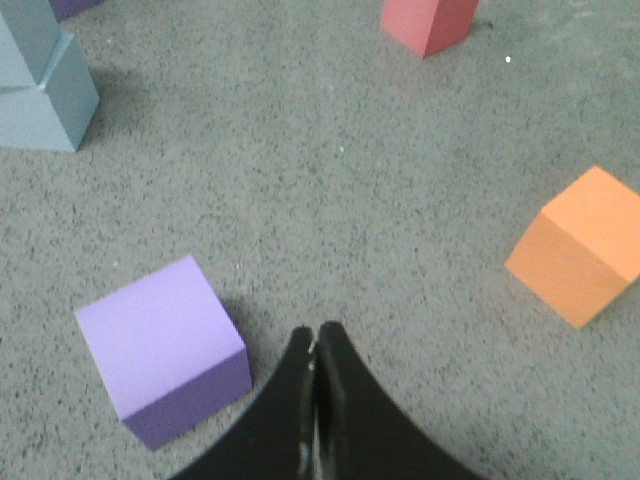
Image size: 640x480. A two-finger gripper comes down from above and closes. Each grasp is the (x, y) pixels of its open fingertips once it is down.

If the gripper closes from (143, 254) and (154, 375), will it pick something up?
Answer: No

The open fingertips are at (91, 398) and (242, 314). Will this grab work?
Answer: Yes

